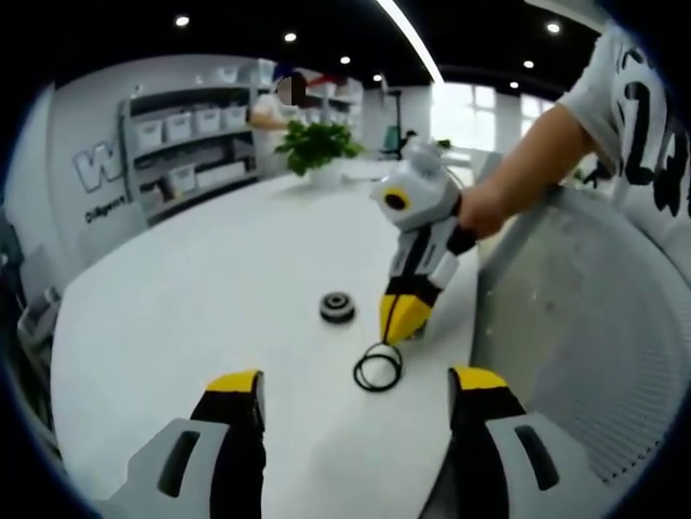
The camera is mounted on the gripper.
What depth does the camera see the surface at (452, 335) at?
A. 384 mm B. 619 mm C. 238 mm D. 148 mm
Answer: C.
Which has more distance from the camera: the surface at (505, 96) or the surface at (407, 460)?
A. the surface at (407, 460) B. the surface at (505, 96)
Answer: B.
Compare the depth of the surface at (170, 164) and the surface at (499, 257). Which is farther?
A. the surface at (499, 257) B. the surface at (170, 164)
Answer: B.
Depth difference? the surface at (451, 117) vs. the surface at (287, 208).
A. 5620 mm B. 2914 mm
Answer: B.
